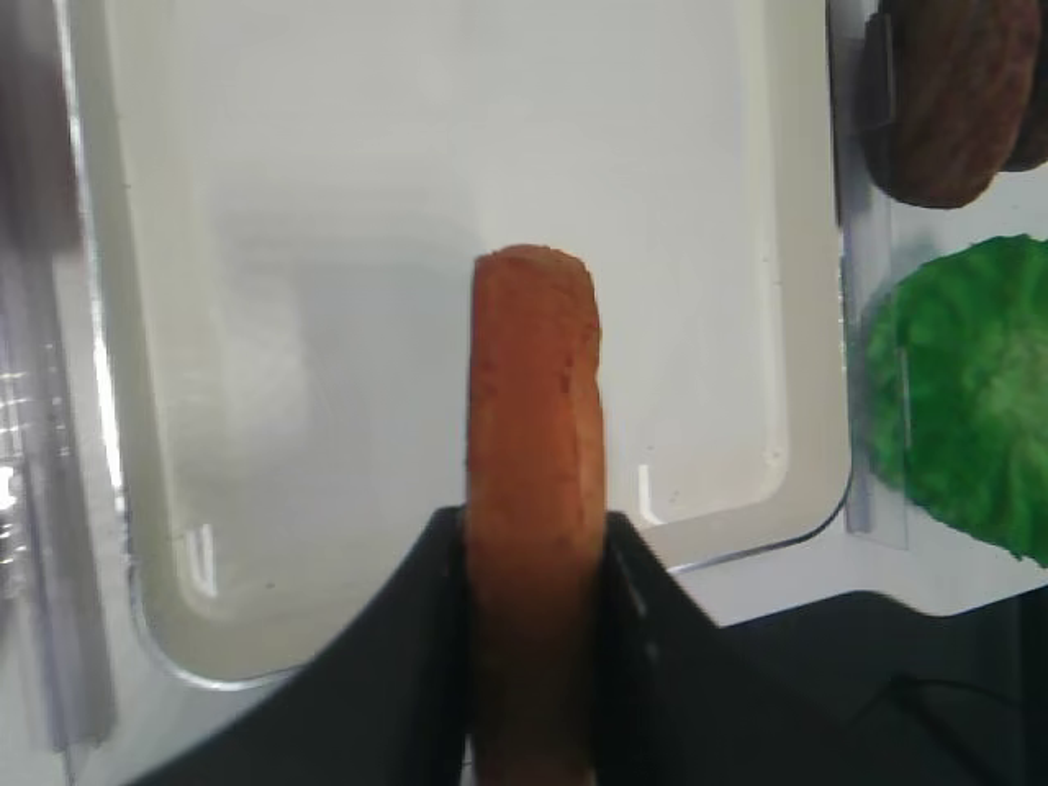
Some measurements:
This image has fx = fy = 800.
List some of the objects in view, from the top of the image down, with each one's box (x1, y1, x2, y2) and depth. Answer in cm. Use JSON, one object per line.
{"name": "white plastic tray", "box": [70, 0, 850, 681], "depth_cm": 25.2}
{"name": "clear plastic container", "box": [829, 0, 1048, 612], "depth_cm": 32.9}
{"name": "brown potato", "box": [863, 0, 1040, 208], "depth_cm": 25.9}
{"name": "clear plastic container", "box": [0, 2, 115, 783], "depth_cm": 23.3}
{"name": "green lettuce", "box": [865, 236, 1048, 565], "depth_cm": 31.1}

